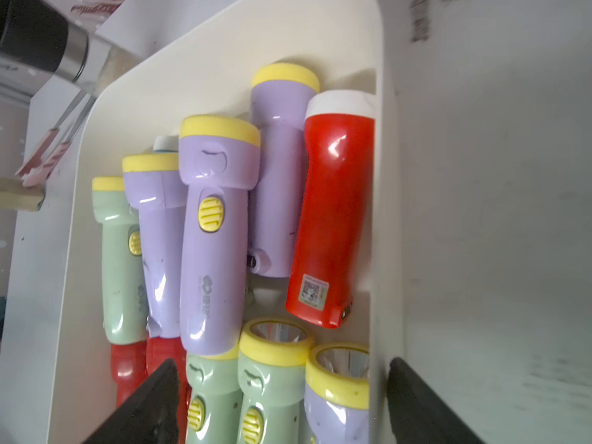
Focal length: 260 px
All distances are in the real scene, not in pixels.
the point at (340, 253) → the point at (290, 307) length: 4 centimetres
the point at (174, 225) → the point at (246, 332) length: 8 centimetres
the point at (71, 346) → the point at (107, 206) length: 10 centimetres
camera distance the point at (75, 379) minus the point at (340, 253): 5 centimetres
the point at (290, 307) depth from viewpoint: 13 centimetres
